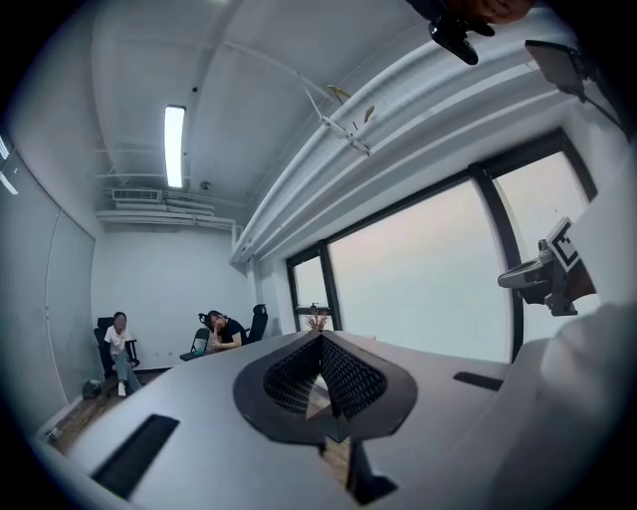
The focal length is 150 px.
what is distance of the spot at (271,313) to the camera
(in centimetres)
Roughly 253.6 centimetres.
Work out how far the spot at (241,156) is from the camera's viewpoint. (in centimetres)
Roughly 192.1 centimetres.
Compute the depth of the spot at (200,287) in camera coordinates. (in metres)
About 2.437 metres from the camera.
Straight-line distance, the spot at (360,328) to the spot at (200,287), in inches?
They're about 113.8 inches apart.
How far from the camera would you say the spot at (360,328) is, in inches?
Its depth is about 62.0 inches.
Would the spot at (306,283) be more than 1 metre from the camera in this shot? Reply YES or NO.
YES
